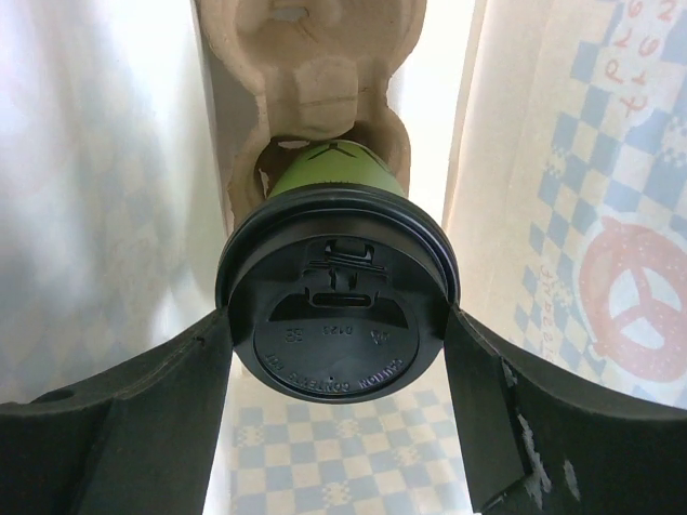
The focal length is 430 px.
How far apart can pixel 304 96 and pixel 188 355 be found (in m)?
0.125

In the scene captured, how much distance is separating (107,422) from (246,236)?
0.077m

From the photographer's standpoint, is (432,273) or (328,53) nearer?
(432,273)

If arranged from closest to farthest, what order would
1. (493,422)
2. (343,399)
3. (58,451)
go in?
1. (58,451)
2. (493,422)
3. (343,399)

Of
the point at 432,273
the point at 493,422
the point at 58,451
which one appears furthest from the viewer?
the point at 432,273

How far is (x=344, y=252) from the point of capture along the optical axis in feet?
0.425

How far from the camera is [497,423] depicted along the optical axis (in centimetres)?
9.5

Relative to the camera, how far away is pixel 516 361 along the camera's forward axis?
3.67 inches

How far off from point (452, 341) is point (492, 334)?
0.82 inches

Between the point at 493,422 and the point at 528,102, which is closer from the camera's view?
the point at 493,422

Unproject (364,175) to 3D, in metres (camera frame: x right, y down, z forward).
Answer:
(0.008, -0.031, 0.162)

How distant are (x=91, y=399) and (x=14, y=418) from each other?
2.3 cm

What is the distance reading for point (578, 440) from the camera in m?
0.062

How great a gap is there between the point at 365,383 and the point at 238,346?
0.046 m

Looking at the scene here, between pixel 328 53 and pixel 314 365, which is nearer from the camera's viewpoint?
pixel 314 365

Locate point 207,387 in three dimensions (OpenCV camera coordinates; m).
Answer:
(-0.036, 0.035, 0.112)

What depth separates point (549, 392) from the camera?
75 millimetres

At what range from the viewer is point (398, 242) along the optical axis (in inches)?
5.12

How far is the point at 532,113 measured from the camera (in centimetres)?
19.3

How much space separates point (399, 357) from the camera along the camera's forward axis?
0.146 m

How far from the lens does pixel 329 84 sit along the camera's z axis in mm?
183

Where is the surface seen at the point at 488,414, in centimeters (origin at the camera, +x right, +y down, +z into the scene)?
(3.5, 3.8, 10.0)

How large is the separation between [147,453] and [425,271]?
8.7 cm
